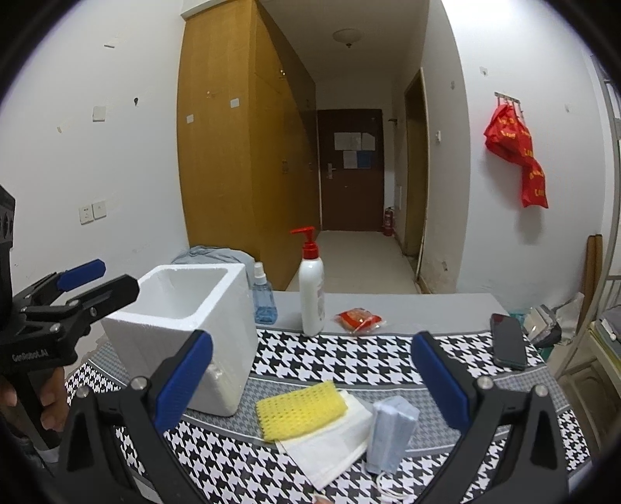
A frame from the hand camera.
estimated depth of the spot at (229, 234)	1.54m
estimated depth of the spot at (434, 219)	1.69m
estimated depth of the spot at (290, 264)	2.28m
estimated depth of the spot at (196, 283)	0.36m
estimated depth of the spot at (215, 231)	1.55m
